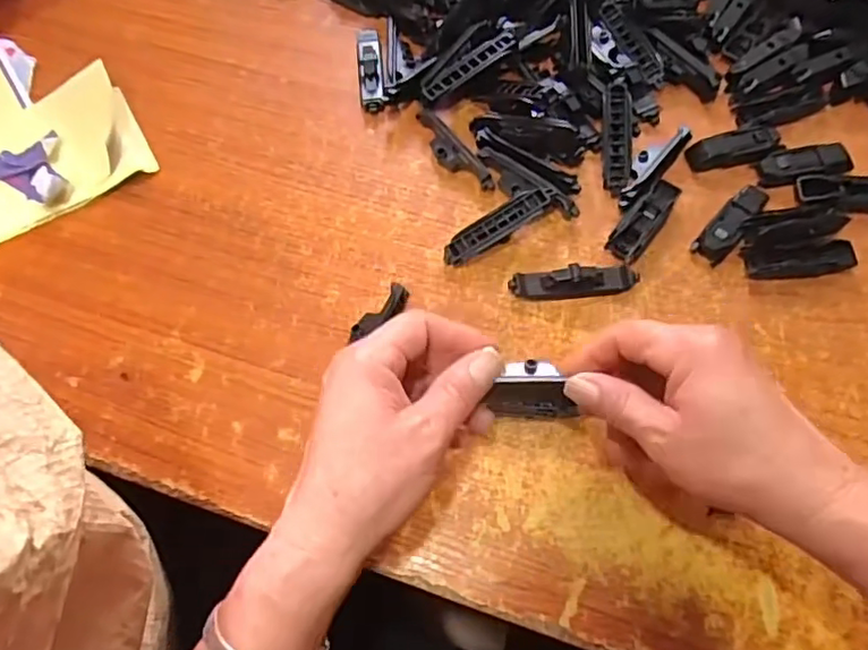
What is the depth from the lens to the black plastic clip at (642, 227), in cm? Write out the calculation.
Edges: (671, 183), (615, 258)
True size parallel to the image plane ≈ 6.2 cm
Size in the image = √((671 − 615)² + (258 − 183)²) = 94 px
Focal length ≈ 640 px
Depth = focal length × true size / size in the image = 640 × 6.2 / 94 = 42.2 cm
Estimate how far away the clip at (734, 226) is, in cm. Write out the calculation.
Edges: (761, 188), (703, 257)
True size parallel to the image plane ≈ 5.9 cm
Size in the image = √((761 − 703)² + (257 − 188)²) = 90 px
Depth = focal length × true size / size in the image = 640 × 5.9 / 90 = 42.0 cm
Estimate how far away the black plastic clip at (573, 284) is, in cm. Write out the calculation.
Edges: (508, 287), (638, 276)
True size parallel to the image plane ≈ 8.4 cm
Size in the image = √((638 − 508)² + (287 − 276)²) = 130 px
Depth = focal length × true size / size in the image = 640 × 8.4 / 130 = 41.4 cm
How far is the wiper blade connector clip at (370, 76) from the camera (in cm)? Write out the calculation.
Edges: (365, 29), (375, 113)
True size parallel to the image plane ≈ 6.4 cm
Size in the image = √((375 − 365)² + (113 − 29)²) = 85 px
Depth = focal length × true size / size in the image = 640 × 6.4 / 85 = 48.2 cm
